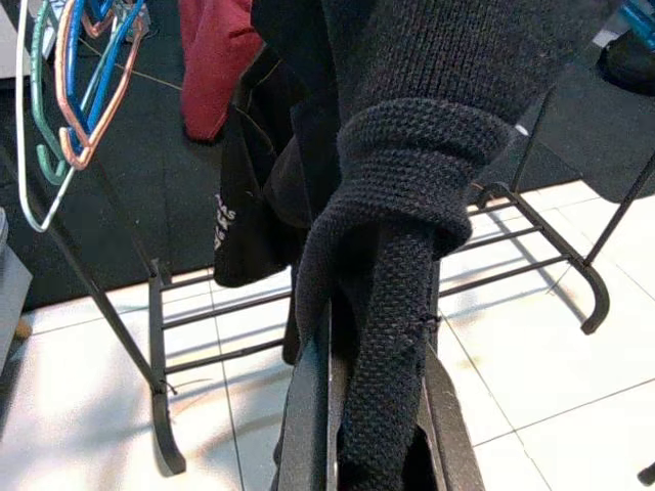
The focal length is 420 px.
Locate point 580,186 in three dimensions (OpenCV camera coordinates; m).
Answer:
(0.857, -0.192, 1.413)

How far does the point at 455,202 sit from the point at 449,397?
0.111ft

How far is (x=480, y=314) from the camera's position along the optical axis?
1.075 m

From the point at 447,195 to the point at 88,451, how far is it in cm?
103.6

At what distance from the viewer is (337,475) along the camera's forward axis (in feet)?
0.206

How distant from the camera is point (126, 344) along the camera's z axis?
0.693m

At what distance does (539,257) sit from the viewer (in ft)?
3.964

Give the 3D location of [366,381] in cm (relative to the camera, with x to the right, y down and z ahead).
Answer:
(0.6, 2.1, 6.4)

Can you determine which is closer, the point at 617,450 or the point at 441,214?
the point at 441,214

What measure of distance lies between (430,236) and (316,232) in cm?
2.2

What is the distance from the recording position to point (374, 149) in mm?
73

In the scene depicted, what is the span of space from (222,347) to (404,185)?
1.036m

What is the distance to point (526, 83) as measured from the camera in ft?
0.248

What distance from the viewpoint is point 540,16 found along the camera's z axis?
0.077 meters

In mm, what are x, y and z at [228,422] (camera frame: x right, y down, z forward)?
(-219, 390, 898)

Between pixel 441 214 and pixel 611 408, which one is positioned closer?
pixel 441 214

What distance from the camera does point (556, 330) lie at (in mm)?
1044

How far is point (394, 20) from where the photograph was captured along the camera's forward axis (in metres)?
0.077

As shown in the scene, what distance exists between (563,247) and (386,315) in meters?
1.122

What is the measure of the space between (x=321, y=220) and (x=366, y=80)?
2.9cm
